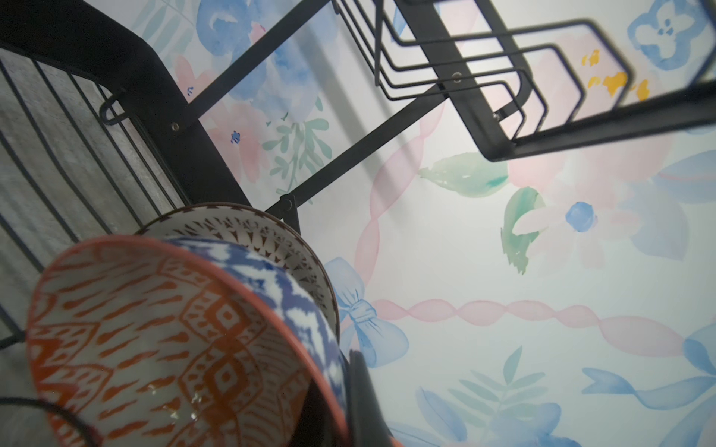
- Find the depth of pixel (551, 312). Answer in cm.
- 28.4 centimeters
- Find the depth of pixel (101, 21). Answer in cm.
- 16.4 centimeters
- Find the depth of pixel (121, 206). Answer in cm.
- 18.2 centimeters
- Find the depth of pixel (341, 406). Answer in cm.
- 6.5 centimeters
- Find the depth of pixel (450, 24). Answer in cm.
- 24.8 centimeters
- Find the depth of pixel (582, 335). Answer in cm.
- 28.4 centimeters
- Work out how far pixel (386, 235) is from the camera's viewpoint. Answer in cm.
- 29.0 centimeters
